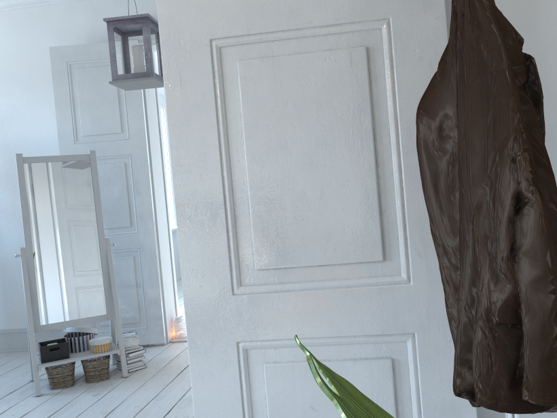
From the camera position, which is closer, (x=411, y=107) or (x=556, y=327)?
(x=556, y=327)

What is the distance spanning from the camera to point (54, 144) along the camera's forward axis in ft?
16.0

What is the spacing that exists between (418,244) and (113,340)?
10.9 ft

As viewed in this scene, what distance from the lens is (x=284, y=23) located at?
1.39 m

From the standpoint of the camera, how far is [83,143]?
15.3 feet

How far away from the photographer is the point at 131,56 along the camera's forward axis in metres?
2.97

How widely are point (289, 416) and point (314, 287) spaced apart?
0.32 meters

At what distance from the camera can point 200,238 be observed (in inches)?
56.9

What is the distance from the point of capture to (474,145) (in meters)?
0.97

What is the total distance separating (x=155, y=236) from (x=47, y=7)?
2.00 m

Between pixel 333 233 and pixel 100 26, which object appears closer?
pixel 333 233

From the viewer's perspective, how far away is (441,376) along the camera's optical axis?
53.6 inches

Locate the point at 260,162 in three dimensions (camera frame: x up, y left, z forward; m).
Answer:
(0.11, 0.04, 1.41)

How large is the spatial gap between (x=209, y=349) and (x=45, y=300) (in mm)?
2790

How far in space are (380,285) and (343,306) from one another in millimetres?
100

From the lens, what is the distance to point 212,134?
1.43m

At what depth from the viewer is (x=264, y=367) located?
1433mm

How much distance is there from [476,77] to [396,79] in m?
0.38

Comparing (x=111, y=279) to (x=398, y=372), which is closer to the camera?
(x=398, y=372)

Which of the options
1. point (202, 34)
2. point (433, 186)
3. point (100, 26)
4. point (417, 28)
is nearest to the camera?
point (433, 186)

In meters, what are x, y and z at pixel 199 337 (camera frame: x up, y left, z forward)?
(-0.31, 0.19, 1.46)

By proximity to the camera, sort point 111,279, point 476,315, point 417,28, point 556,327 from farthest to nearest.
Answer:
point 111,279 > point 417,28 > point 476,315 > point 556,327

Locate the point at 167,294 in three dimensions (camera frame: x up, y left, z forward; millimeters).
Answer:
(-679, 879, 4827)
